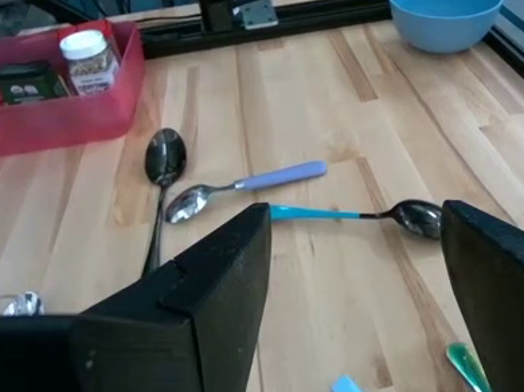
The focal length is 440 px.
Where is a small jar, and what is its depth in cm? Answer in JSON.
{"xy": [86, 49], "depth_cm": 46.6}
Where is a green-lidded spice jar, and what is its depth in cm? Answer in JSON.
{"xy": [28, 82], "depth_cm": 48.6}
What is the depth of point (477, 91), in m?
0.53
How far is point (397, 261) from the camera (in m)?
0.36
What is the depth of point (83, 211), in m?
0.43
